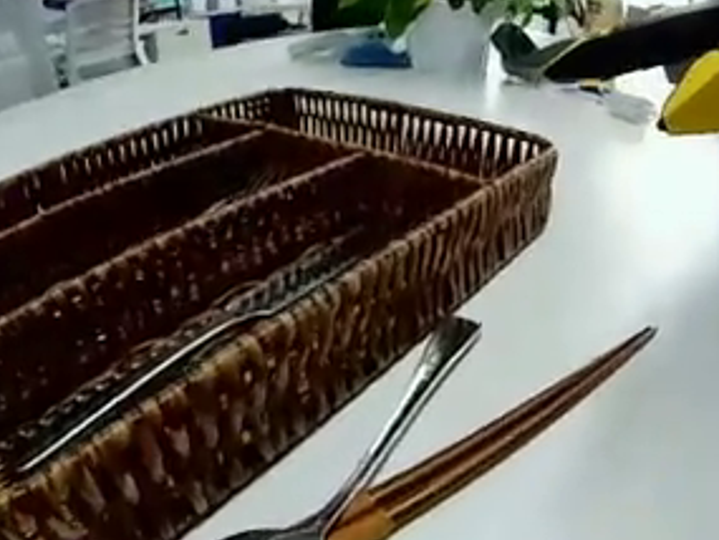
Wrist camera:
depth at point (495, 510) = 14.7 cm
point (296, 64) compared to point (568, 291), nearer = point (568, 291)
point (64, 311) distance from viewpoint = 18.0 cm
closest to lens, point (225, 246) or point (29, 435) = point (29, 435)
